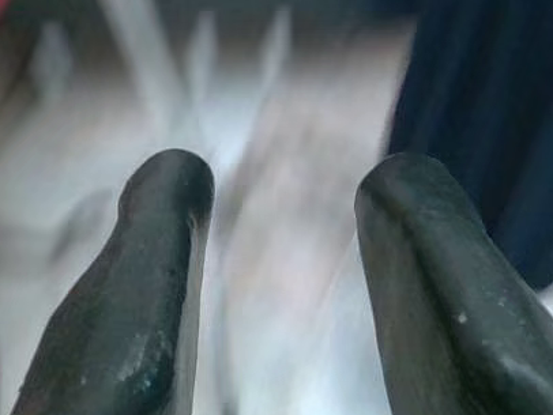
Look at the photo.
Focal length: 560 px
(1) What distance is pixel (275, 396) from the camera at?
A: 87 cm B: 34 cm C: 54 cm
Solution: A
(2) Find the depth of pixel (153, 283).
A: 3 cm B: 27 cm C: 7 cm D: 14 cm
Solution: C
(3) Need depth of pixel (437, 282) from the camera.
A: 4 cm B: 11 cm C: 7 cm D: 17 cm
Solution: C
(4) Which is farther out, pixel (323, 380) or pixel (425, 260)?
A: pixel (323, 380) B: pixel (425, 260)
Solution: A
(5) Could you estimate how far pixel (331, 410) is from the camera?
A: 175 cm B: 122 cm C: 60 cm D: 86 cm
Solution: D
